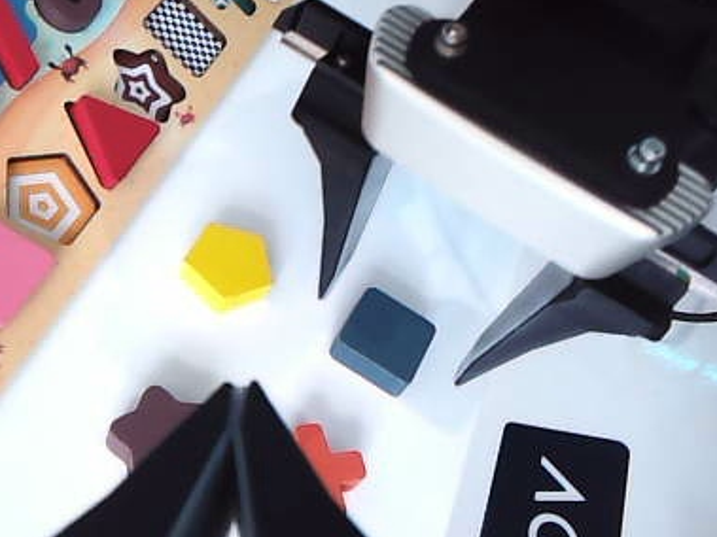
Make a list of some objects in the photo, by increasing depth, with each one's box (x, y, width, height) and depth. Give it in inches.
dark brown star block: [106, 386, 93, 87]; 11.7 in
red plus-shaped block: [295, 424, 70, 87]; 12.0 in
yellow pentagon block: [182, 223, 92, 89]; 13.4 in
dark blue cube: [329, 287, 106, 108]; 13.4 in
red triangle block: [68, 95, 91, 94]; 13.6 in

